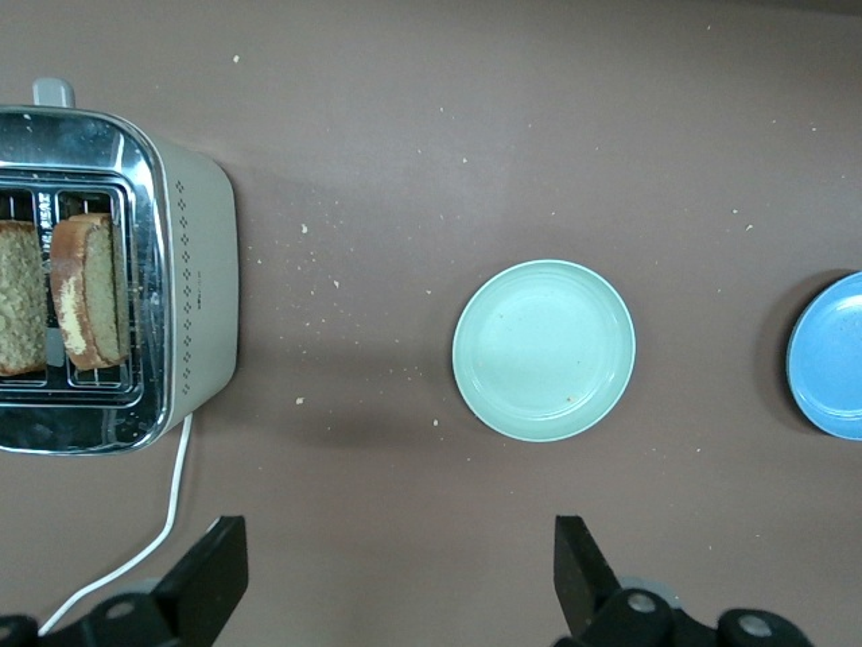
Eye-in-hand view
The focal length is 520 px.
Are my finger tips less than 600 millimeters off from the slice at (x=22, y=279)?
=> yes
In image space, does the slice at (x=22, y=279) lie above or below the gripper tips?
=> above
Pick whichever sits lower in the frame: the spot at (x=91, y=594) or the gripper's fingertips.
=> the spot at (x=91, y=594)
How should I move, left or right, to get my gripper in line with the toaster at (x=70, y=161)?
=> left
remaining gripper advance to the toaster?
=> 199 millimeters
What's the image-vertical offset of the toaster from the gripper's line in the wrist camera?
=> up by 159 millimeters
